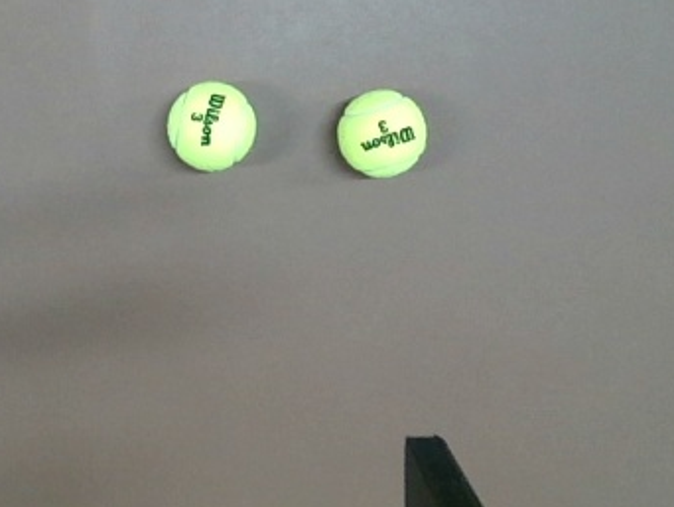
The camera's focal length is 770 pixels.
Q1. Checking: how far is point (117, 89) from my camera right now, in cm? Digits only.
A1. 59.3

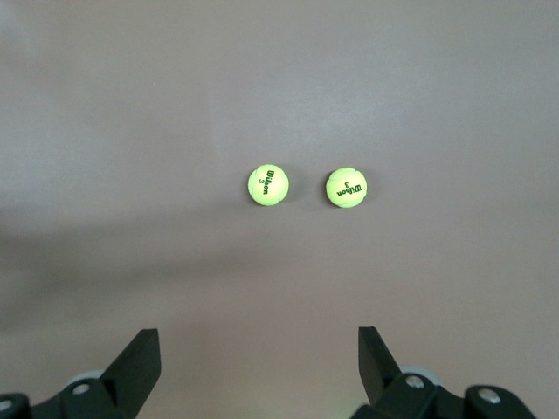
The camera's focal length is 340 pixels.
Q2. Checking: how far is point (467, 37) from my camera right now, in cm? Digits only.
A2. 57.3

